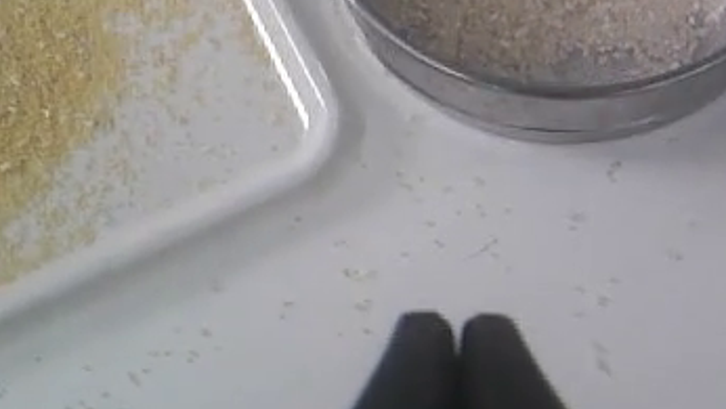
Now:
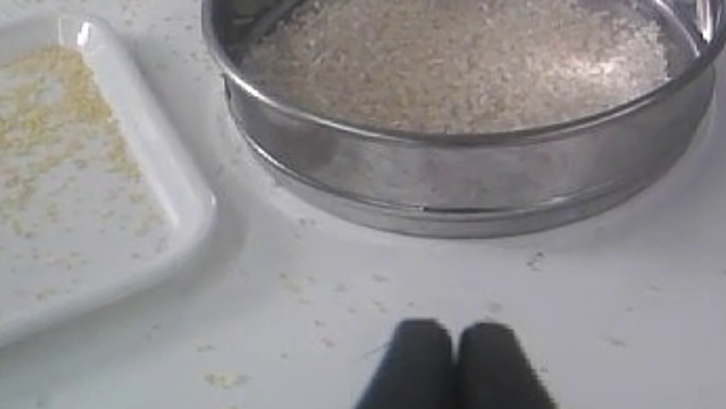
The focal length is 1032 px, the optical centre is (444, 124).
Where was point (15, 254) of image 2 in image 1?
[174, 142]
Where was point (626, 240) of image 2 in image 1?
[694, 152]
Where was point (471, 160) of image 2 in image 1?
[565, 102]
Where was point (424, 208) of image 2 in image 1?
[514, 126]
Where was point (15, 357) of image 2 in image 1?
[189, 243]
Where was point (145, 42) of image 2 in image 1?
out of view
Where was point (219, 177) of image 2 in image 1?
[337, 62]
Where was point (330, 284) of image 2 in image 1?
[439, 185]
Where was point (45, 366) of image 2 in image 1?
[214, 251]
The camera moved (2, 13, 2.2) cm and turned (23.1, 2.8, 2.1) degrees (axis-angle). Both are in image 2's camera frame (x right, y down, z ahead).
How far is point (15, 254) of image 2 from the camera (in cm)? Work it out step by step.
Same point in image 1: (174, 142)
Lens distortion: small
With the camera's turn undone = (174, 142) rotated by (-23.1, -2.8, -2.1) degrees = (98, 602)
Parallax in y = 602 - 254 = 348 px
Pixels from centre = 602 - 124 = 478 px
Depth = (focal length × move down - pixels from centre × move ahead) / parallax = (1032 × 13 - 478 × 2.2) / 348 = (13416 - 1051.6) / 348 = 12364.4 / 348 = 35.5 cm
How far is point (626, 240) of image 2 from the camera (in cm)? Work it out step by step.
Same point in image 1: (694, 152)
Lens distortion: small
With the camera's turn undone = (694, 152) rotated by (-23.1, -2.8, -2.1) degrees = (671, 585)
Parallax in y = 585 - 240 = 345 px
Pixels from centre = 585 - 124 = 461 px
Depth = (focal length × move down - pixels from centre × move ahead) / parallax = (1032 × 13 - 461 × 2.2) / 345 = (13416 - 1014.2) / 345 = 12401.8 / 345 = 35.9 cm
